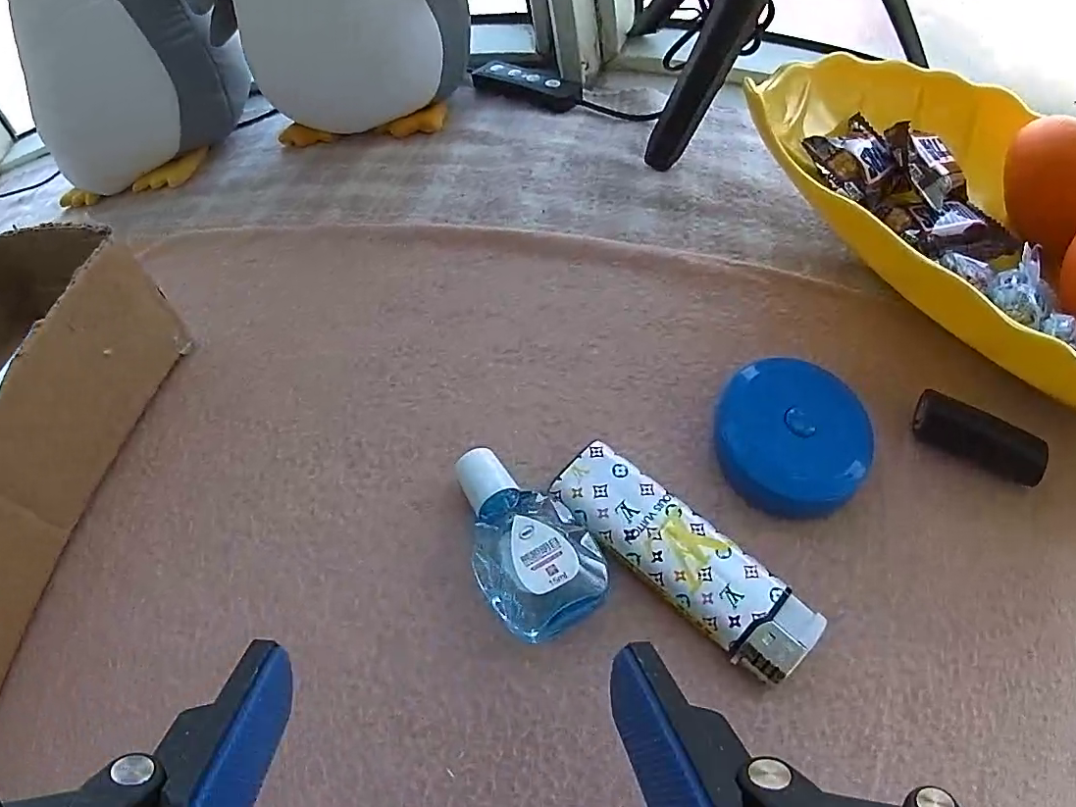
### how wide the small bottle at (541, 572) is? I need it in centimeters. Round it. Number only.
3

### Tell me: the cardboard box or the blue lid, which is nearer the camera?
blue lid

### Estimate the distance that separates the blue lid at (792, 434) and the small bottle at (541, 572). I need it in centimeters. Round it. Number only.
8

